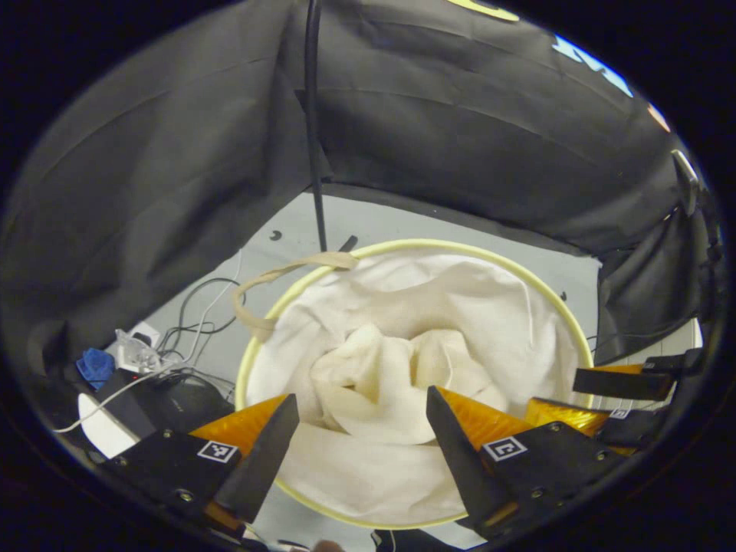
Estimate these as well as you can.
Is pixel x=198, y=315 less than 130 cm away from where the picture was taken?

yep

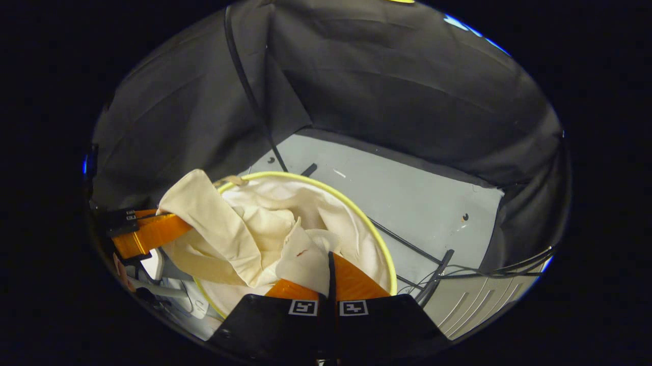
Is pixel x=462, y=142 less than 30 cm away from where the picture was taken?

nope

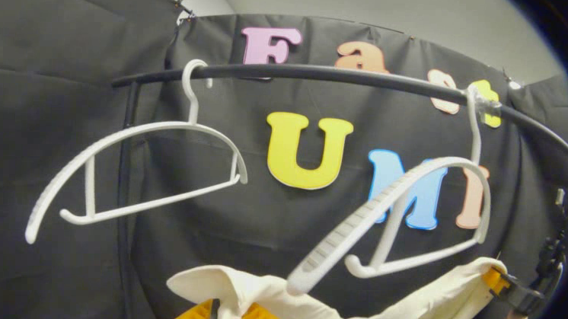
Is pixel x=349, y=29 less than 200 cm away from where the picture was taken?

yep

